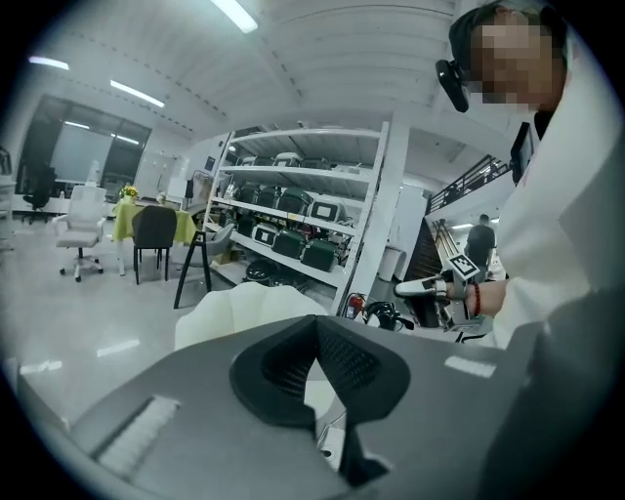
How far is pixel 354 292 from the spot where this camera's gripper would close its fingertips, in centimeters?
152.3

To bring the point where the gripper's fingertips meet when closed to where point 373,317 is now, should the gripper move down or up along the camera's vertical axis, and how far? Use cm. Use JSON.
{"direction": "down", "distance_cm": 53.5}

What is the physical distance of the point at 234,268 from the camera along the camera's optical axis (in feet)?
5.996

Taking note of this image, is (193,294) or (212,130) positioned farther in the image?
(212,130)

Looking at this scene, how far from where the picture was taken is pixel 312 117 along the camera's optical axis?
6.081 feet

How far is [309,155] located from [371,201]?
1.189 m

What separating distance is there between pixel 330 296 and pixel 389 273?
1936 mm

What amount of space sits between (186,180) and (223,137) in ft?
6.667

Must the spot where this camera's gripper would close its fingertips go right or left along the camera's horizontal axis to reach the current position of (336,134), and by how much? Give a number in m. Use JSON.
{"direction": "right", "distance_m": 0.188}

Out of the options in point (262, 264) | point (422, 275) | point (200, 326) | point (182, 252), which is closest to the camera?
point (200, 326)

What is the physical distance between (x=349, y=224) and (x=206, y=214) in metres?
1.859

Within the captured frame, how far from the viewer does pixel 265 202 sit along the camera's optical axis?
1541 mm

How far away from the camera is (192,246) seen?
95.7 centimetres

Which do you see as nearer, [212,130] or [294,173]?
[294,173]

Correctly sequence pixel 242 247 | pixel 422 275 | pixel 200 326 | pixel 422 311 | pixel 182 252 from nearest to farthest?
pixel 422 311
pixel 200 326
pixel 182 252
pixel 242 247
pixel 422 275

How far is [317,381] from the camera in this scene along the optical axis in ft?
1.716

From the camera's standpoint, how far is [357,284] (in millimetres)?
1492

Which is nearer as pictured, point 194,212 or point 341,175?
point 341,175

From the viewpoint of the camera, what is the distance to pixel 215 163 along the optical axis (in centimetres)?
401.2

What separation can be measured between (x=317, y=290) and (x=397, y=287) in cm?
159.7

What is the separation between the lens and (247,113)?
2.086m

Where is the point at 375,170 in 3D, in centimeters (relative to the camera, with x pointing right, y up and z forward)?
(46.5, 56.7, 100.5)

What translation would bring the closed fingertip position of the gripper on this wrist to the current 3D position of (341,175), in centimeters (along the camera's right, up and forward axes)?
(20.7, 60.9, 99.3)

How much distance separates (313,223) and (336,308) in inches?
28.17

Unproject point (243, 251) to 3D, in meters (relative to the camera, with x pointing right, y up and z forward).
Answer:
(-1.156, -0.112, 2.265)

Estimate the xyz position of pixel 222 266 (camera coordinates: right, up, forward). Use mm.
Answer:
(-1212, -283, 1739)

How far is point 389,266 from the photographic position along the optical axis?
9.844ft
